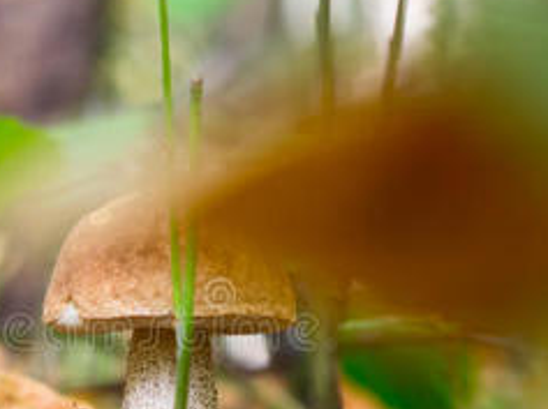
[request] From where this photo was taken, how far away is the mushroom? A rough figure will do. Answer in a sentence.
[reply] In camera coordinates, the mushroom has a depth of 40 cm.
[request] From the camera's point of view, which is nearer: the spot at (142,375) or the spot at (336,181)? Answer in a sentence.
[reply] Of the two, the spot at (142,375) and the spot at (336,181), the one nearest the camera is the spot at (336,181).
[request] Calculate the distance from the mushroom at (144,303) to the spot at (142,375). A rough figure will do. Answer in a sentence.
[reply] Measured in 3D, the distance from the mushroom at (144,303) to the spot at (142,375) is 5 cm.
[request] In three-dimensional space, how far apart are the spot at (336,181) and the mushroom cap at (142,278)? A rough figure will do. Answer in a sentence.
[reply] Going straight from the spot at (336,181) to the mushroom cap at (142,278) covers 21 cm.
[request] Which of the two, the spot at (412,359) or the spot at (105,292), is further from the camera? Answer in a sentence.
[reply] Comparing the spot at (412,359) with the spot at (105,292), the object at greater depth is the spot at (412,359).
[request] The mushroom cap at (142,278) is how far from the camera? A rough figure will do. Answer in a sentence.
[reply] The distance between the lens and the mushroom cap at (142,278) is 40 cm.
